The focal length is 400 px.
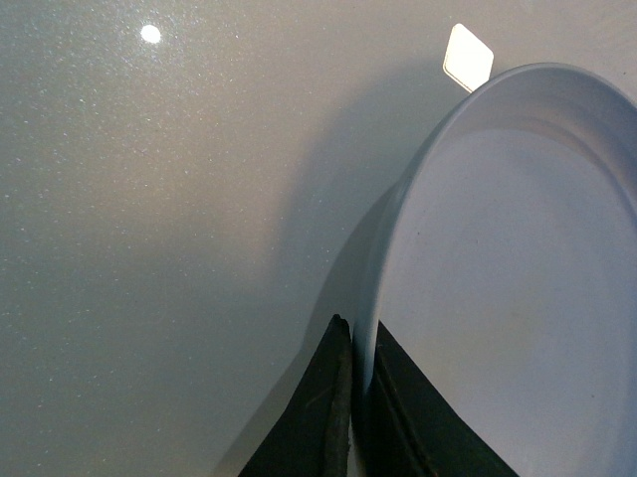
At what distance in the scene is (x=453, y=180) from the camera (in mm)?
128

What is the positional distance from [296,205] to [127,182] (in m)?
0.04

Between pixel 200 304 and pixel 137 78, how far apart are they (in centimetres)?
5.9

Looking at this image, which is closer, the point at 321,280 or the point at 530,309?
the point at 321,280

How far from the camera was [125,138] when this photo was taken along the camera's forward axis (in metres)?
0.10

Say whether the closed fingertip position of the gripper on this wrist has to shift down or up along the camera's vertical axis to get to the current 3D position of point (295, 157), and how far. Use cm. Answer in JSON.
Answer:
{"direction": "up", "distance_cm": 4.7}

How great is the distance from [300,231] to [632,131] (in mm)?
146

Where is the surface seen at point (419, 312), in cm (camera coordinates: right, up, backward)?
(3.0, -2.0, -11.7)

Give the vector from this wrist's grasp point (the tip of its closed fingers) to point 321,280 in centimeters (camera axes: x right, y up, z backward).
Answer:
(-0.8, 1.1, -1.3)

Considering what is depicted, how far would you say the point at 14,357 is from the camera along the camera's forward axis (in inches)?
3.17

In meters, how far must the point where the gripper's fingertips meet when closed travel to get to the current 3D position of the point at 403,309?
0.02

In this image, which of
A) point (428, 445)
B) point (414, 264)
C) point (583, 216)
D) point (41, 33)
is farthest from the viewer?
point (583, 216)

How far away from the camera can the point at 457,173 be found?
5.05 inches

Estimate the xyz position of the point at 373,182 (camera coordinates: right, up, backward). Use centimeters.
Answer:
(1.8, 2.0, -12.6)

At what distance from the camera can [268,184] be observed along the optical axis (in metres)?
0.11

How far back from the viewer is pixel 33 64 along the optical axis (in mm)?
88

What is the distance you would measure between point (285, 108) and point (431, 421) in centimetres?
9.2

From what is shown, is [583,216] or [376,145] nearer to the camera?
[376,145]

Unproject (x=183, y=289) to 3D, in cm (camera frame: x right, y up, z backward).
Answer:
(-3.3, -1.1, -9.8)

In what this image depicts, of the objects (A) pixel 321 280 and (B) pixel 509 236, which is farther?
(B) pixel 509 236

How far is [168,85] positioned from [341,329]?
7.6 cm

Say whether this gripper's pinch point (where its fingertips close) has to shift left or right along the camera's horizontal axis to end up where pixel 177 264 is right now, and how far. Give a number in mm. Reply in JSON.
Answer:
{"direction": "left", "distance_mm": 43}

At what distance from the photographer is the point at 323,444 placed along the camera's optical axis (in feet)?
0.20

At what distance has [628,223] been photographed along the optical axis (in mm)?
179

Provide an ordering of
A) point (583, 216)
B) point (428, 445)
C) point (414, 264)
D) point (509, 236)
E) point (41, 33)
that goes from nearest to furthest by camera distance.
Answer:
point (428, 445) < point (41, 33) < point (414, 264) < point (509, 236) < point (583, 216)

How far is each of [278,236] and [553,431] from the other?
0.13 metres

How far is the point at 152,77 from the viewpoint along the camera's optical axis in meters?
0.10
